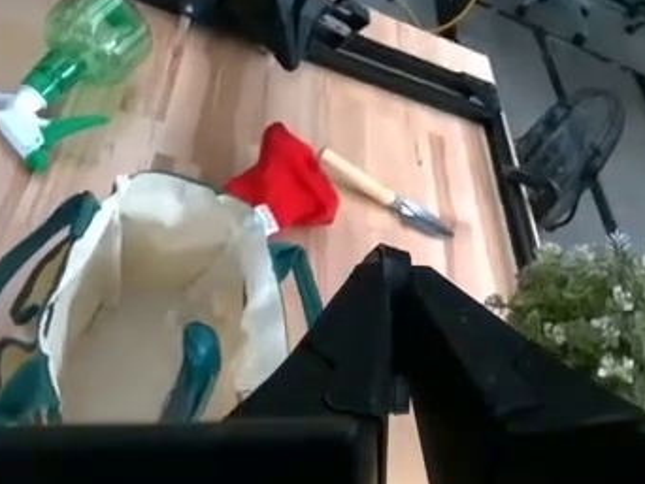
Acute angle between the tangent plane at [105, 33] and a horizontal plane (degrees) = 38 deg
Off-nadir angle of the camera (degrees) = 43 deg
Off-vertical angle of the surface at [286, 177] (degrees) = 66 deg
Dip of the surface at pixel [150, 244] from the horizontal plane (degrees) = 88 deg
